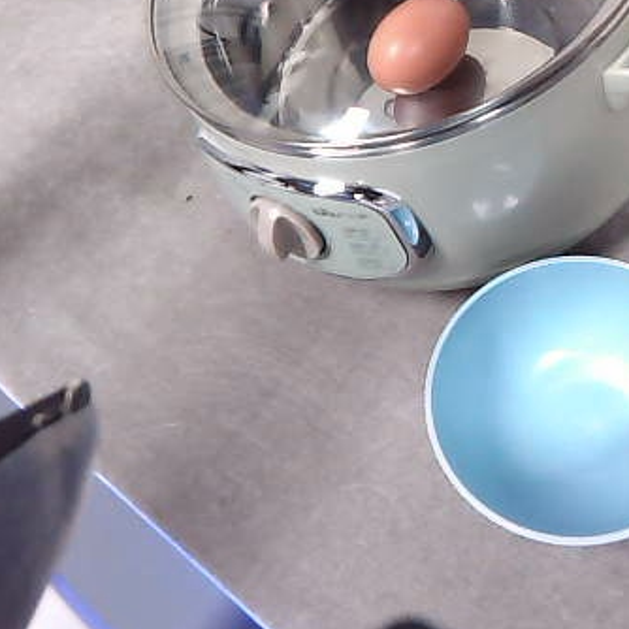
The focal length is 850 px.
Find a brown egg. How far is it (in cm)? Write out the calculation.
Pixel: (417, 44)
Edges: (378, 84), (461, 2)
Size in the image = sqrt((461 - 378)^2 + (84 - 2)^2) = 117 px
Physical size ≈ 5.9 cm
Depth = focal length * physical size / size in the image = 850 * 5.9 / 117 = 42.9 cm
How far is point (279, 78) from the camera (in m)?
0.451
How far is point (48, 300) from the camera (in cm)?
51.6
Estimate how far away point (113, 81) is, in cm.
60.4
